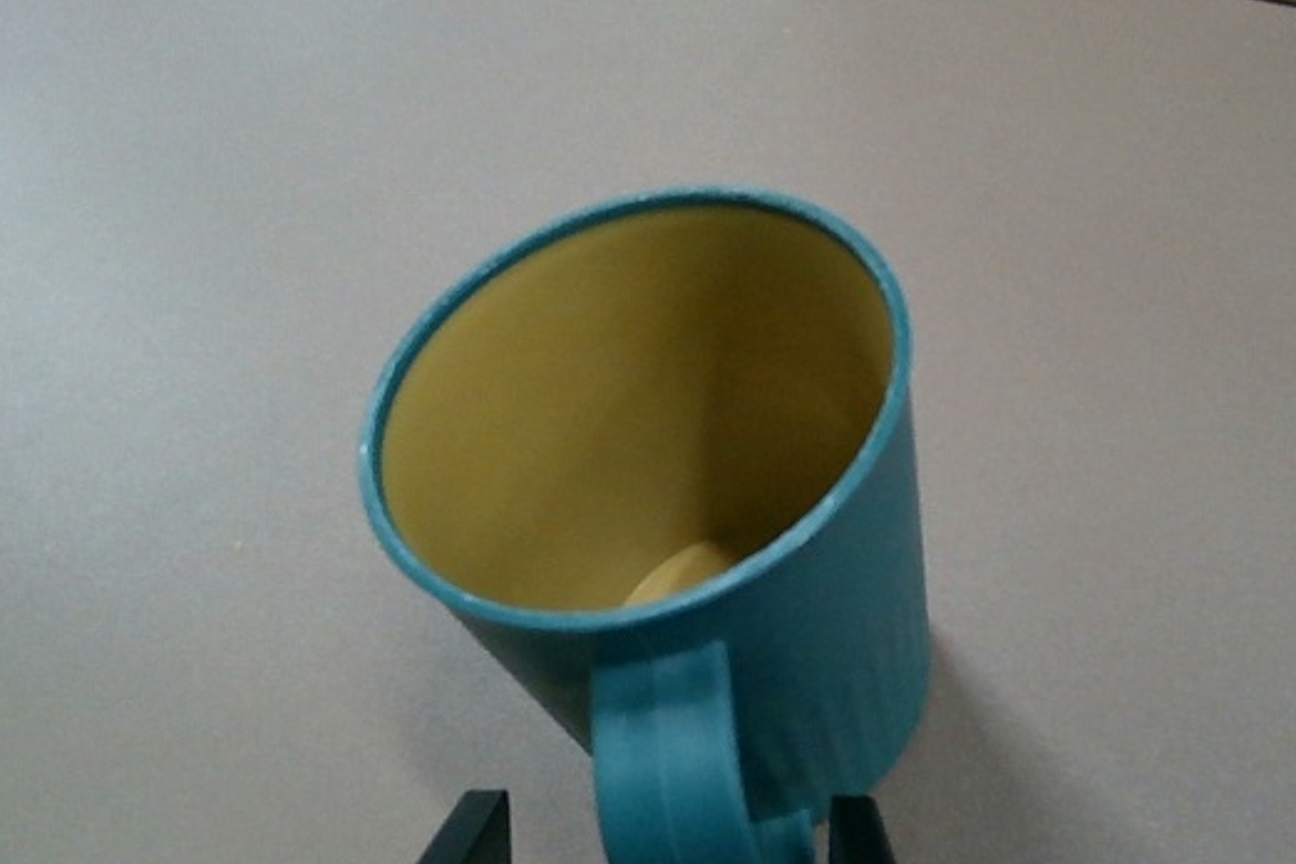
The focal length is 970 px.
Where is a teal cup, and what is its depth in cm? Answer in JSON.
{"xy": [639, 438], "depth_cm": 20.2}
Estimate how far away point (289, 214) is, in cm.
37.3
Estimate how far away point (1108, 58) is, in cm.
31.5
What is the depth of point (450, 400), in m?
0.161
